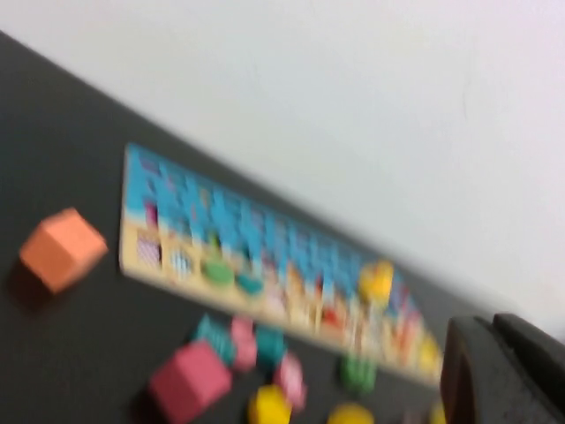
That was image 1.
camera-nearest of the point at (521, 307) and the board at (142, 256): the board at (142, 256)
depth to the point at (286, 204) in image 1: 781 millimetres
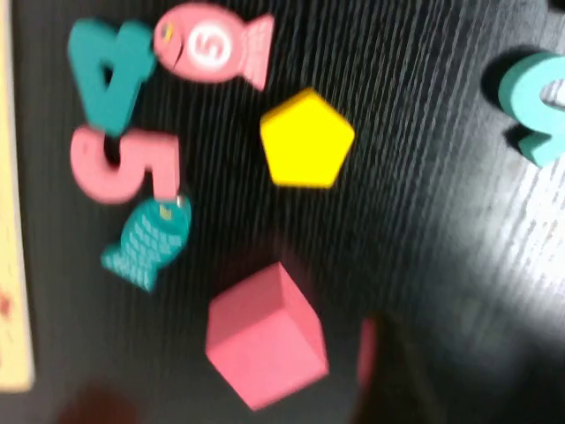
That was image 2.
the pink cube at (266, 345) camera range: 213 millimetres
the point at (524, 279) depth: 228 millimetres
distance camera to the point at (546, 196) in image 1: 954 millimetres
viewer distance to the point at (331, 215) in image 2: 218 millimetres
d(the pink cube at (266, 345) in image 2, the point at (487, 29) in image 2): 142 millimetres
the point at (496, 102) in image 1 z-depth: 809 millimetres
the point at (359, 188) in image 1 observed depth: 854 millimetres
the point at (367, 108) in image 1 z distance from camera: 764 millimetres
